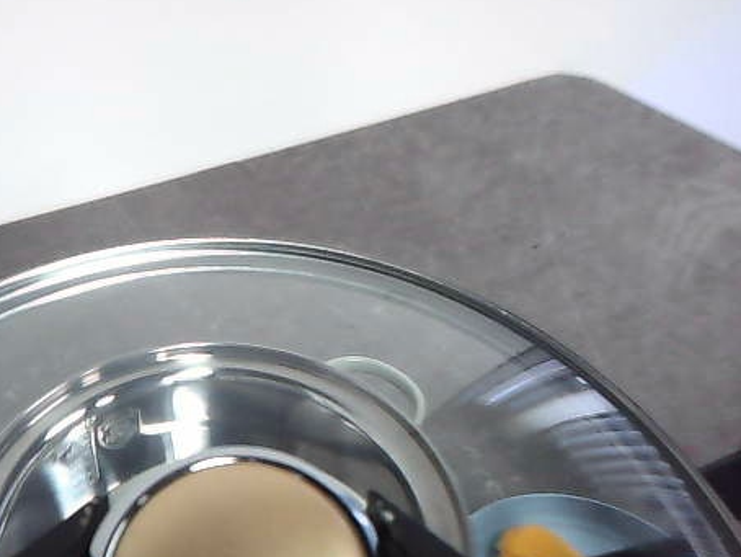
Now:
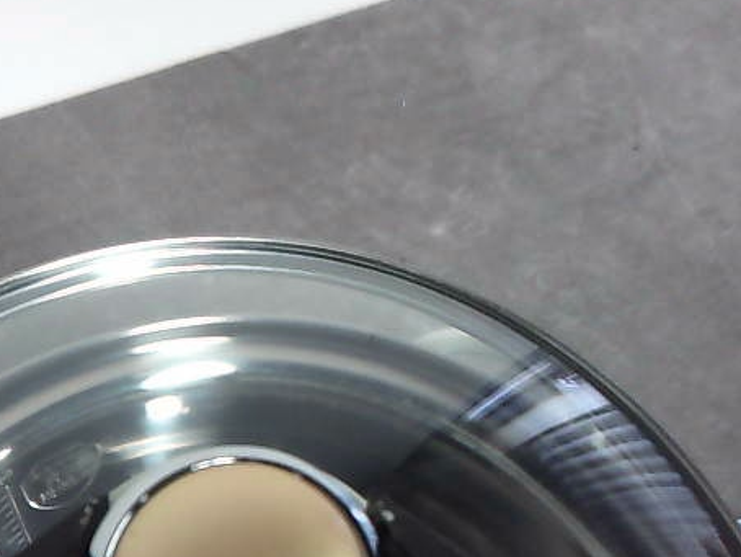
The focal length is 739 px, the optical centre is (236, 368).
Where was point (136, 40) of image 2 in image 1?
[171, 153]
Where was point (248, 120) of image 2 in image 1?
[251, 215]
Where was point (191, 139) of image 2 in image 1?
[208, 228]
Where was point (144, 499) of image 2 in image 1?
moved
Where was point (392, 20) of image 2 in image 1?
[366, 142]
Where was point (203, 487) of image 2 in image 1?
moved
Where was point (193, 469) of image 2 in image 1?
moved
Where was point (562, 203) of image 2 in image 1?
[473, 284]
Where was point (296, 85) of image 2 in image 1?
[288, 190]
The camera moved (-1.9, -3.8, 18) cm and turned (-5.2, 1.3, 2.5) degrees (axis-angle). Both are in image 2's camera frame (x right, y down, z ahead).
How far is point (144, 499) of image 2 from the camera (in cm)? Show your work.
Same point in image 1: it moved, so can't triangulate
Depth ≈ 10.7 cm
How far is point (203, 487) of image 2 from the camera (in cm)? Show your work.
Same point in image 1: it moved, so can't triangulate
Depth ≈ 10.6 cm
